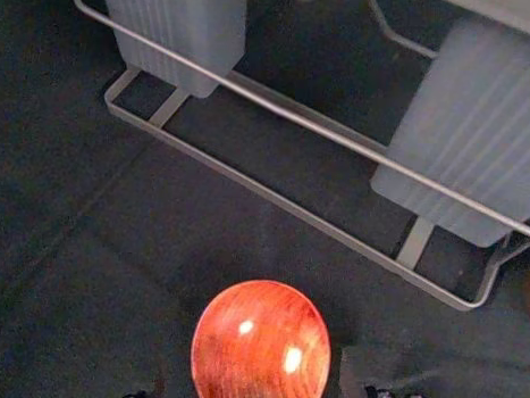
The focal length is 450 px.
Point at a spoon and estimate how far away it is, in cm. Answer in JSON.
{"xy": [261, 346], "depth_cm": 20.5}
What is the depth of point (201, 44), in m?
0.20
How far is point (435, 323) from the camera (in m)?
0.23
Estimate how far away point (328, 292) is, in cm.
23.7
